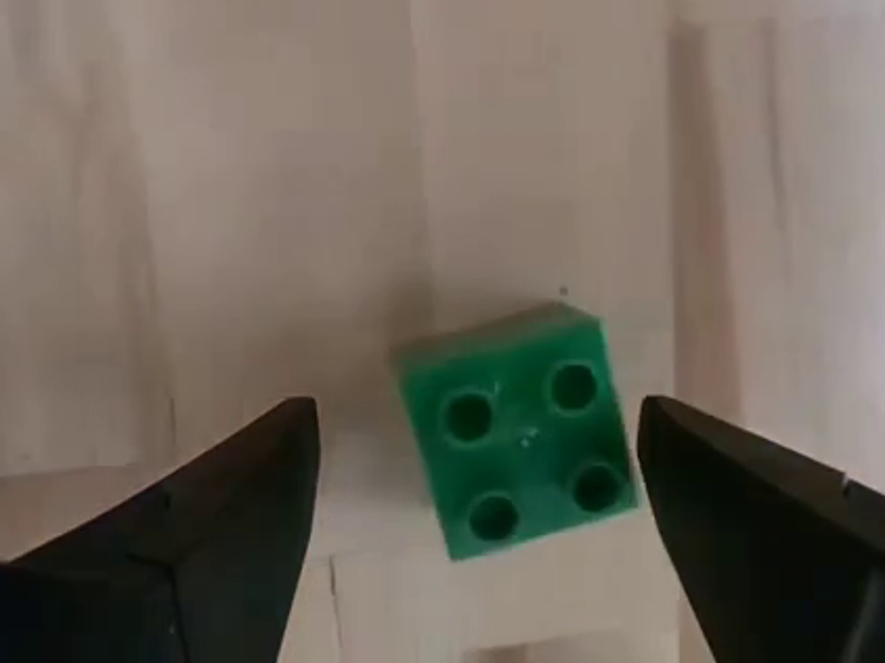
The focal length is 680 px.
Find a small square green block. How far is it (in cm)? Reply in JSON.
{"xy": [521, 458], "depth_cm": 10.2}
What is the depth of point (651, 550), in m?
0.131
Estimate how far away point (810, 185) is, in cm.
12.5
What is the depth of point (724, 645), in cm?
8.3
